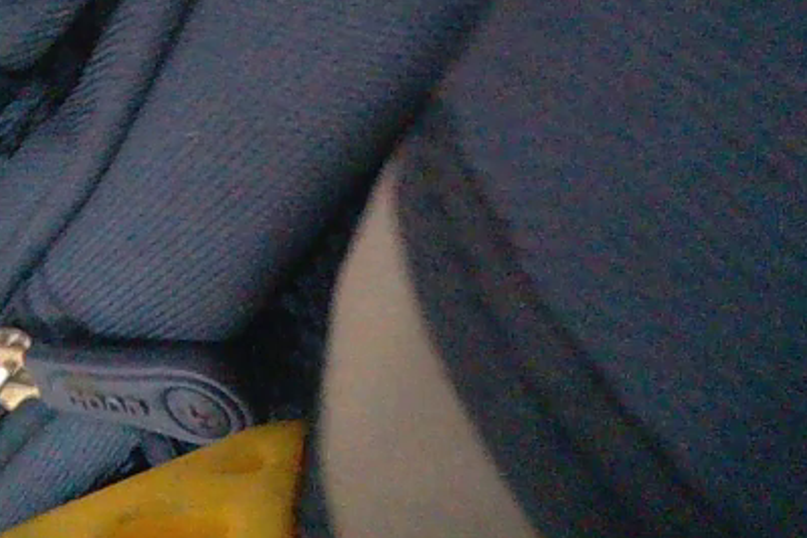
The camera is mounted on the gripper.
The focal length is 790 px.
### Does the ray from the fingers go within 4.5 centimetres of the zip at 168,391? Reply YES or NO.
YES

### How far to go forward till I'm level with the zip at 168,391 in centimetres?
About 1.0 centimetres

